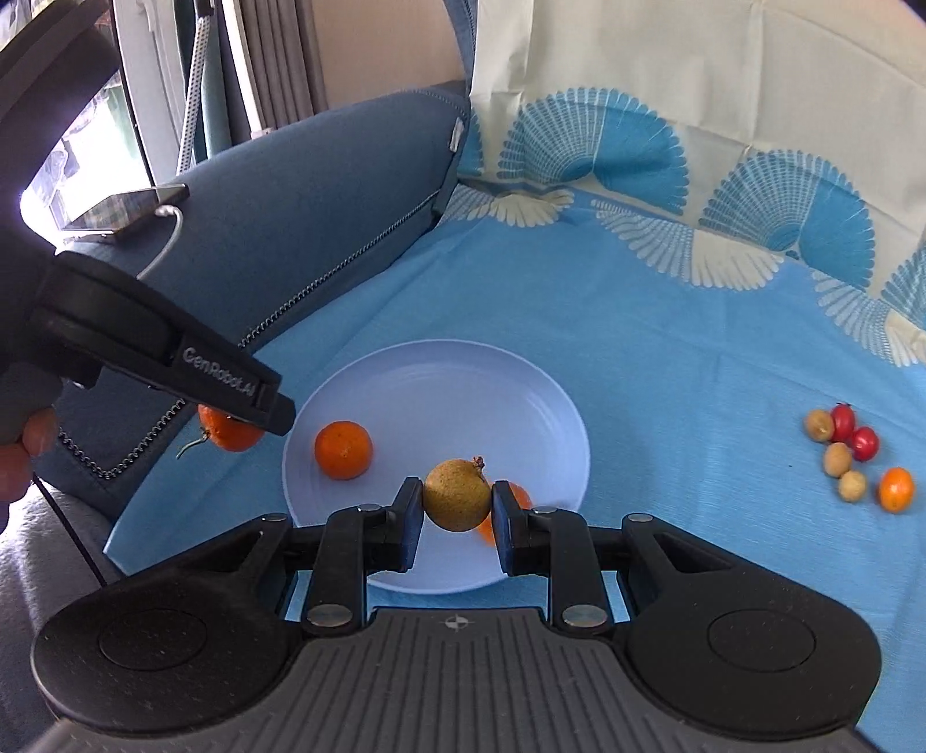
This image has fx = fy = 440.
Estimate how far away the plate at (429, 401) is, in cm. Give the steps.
Actual size ~ 20.0 cm
Edges: (288, 437), (582, 420)
Size in pixels = sqrt((582 - 288)**2 + (437 - 420)**2) = 294 px
Distance from the camera = focal length * actual size / size in pixels = 440 * 20.0 / 294 = 29.9 cm
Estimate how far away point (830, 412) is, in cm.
27.9
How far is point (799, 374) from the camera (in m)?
0.329
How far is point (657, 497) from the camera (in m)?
0.267
